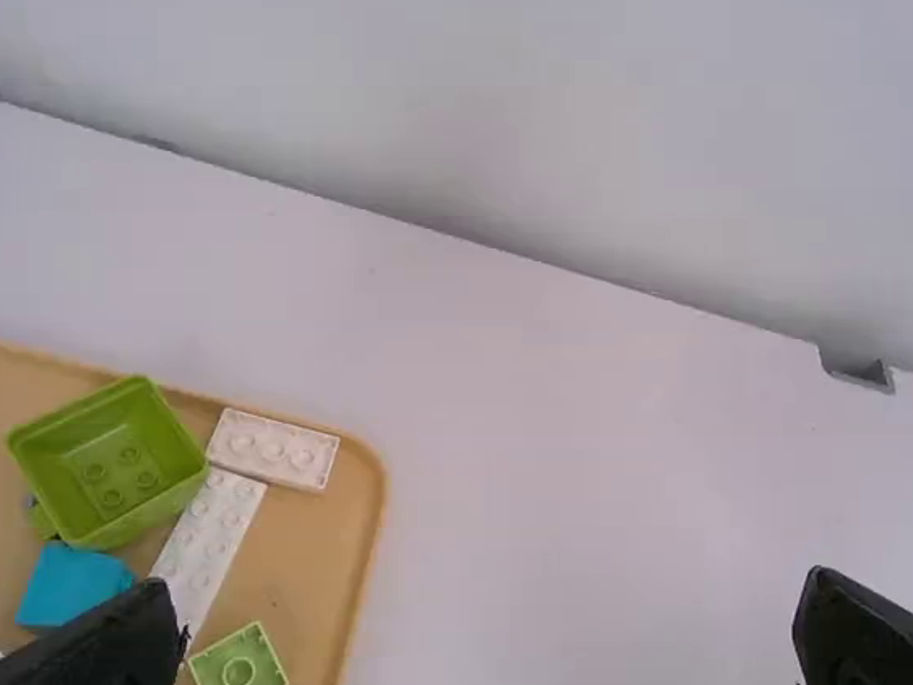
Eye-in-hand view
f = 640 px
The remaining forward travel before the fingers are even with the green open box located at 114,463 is 19 centimetres.
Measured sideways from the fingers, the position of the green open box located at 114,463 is 18 centimetres to the left.
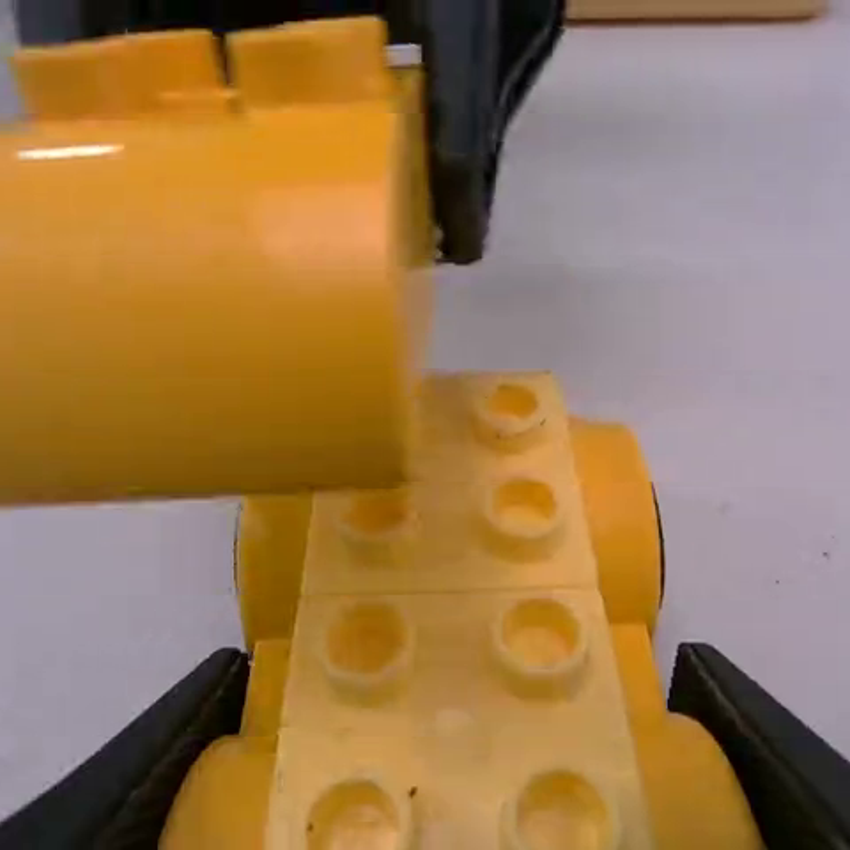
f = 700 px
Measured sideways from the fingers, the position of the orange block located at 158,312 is 2 centimetres to the left.
